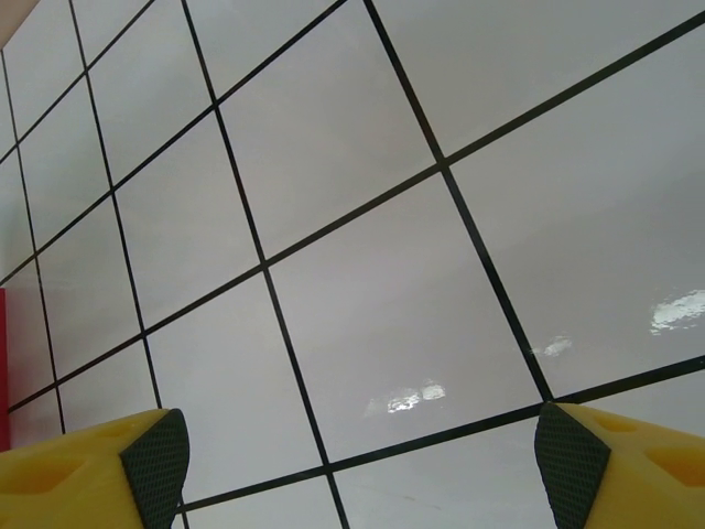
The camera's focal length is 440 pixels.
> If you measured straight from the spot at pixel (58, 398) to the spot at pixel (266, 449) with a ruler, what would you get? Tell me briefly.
roughly 18.6 cm
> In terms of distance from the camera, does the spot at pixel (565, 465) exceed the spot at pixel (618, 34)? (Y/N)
N
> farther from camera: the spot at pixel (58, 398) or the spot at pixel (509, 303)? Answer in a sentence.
The spot at pixel (58, 398) is the farther one.
